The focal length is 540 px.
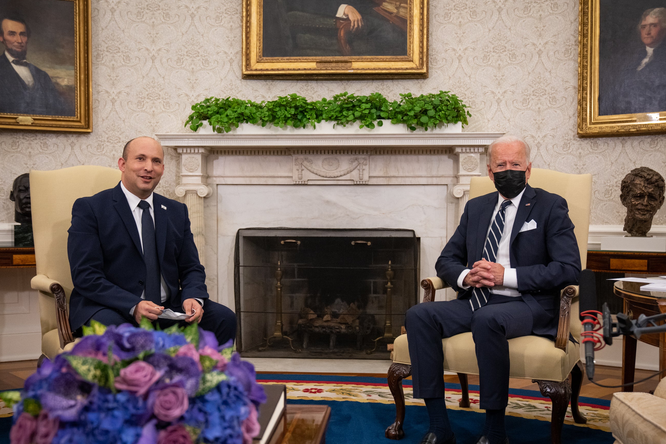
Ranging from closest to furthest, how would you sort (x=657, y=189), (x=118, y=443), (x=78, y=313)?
(x=118, y=443), (x=78, y=313), (x=657, y=189)

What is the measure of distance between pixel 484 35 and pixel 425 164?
112 centimetres

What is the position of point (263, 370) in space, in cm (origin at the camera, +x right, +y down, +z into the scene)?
(-49, 106, 387)

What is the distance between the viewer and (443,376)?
2.93 metres

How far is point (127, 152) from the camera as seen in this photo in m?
2.52

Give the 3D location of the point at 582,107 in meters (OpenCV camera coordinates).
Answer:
(1.89, -0.87, 4.13)

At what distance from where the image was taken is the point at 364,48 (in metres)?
4.36

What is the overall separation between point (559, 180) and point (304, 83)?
2.32 m

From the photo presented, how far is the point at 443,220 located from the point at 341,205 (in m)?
0.81

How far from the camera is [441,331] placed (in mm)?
2372

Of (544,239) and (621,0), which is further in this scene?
(621,0)

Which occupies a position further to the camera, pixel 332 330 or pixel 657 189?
pixel 332 330

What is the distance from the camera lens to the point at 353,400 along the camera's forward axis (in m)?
3.09

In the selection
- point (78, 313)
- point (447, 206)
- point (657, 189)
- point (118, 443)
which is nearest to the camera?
point (118, 443)

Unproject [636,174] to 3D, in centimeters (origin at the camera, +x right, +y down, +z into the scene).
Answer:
(203, -32, 364)

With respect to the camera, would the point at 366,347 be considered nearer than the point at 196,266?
No

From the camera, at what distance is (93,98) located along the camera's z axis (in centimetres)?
441

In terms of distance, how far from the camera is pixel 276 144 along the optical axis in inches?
162

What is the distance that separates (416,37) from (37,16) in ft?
9.69

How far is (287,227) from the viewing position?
172 inches

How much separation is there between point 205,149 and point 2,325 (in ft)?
6.74

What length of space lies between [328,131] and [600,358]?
2632mm

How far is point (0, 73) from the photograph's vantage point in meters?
4.21
